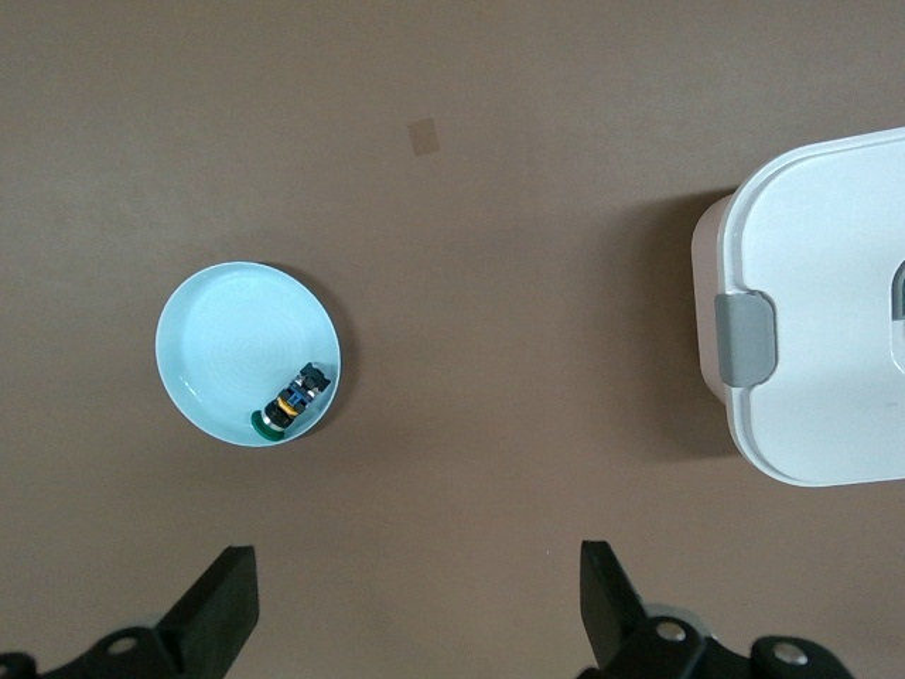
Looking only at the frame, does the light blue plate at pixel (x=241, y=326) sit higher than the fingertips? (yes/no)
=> Yes.
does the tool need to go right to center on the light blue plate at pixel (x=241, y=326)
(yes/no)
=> No.
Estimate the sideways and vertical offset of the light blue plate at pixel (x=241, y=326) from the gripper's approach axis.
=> 204 mm to the left, 48 mm up.
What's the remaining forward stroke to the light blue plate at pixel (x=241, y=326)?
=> ~383 mm.
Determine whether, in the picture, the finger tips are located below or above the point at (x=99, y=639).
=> Above.
